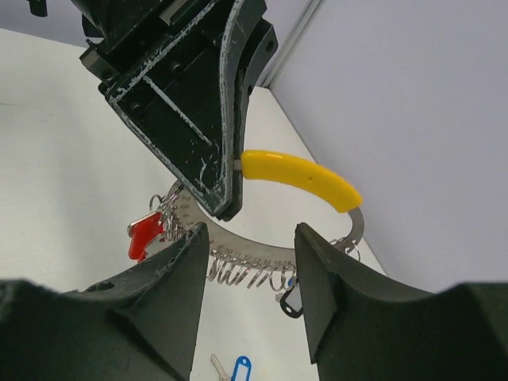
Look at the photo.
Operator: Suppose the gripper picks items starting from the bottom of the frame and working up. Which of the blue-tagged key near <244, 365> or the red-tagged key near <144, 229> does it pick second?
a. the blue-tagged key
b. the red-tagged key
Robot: b
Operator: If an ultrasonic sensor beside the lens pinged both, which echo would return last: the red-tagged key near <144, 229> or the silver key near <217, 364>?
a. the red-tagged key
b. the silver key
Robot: b
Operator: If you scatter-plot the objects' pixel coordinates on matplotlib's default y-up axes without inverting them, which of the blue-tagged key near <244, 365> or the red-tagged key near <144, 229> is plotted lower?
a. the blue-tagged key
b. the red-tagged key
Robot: b
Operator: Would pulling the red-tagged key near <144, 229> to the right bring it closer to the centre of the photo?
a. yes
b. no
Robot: a
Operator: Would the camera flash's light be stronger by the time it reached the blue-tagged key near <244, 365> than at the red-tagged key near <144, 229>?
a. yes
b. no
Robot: b
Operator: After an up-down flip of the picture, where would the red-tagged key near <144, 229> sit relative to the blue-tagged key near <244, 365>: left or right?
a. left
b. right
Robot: a
